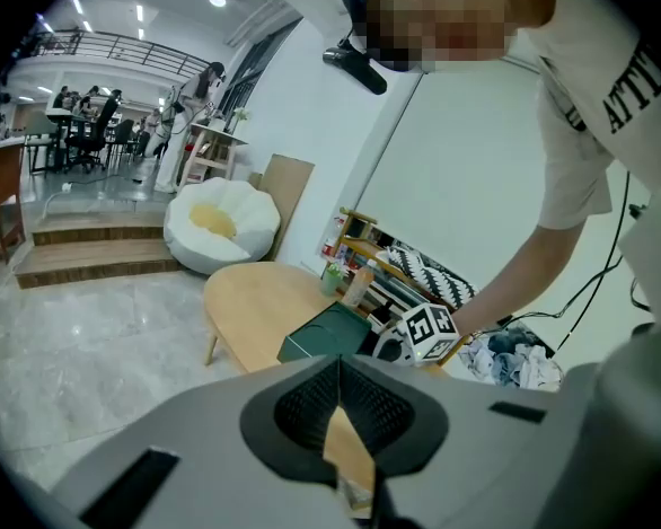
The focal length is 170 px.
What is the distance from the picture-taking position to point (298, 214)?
134.3 cm

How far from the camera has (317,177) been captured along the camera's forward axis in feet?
3.968

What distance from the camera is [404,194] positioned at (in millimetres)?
1053

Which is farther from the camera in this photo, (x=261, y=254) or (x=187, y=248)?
(x=261, y=254)

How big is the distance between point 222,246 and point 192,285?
35.2 cm

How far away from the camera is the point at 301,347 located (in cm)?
32.6

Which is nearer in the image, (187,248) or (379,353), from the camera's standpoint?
(379,353)

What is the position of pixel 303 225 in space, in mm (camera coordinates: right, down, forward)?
(-208, -309, 1310)

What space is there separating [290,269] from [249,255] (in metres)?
0.515

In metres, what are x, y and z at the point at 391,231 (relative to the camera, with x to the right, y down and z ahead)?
(0.424, -0.230, 1.127)

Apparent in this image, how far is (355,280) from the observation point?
23.94 inches

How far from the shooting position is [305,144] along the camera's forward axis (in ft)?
4.174

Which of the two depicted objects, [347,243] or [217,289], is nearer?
[217,289]

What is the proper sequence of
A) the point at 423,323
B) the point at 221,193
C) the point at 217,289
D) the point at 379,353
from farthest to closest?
the point at 221,193 > the point at 217,289 > the point at 379,353 > the point at 423,323

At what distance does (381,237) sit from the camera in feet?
4.031

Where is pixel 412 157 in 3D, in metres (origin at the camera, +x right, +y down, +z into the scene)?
(0.552, -0.744, 0.992)

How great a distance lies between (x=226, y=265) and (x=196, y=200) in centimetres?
68.2

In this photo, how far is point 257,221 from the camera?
129.9 centimetres

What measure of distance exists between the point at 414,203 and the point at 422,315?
98.7cm

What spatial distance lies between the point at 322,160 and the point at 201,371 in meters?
1.506

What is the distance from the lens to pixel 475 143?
735mm

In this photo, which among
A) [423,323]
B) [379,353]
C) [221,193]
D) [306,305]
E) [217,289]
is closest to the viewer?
[423,323]

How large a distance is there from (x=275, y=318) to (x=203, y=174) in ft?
7.446
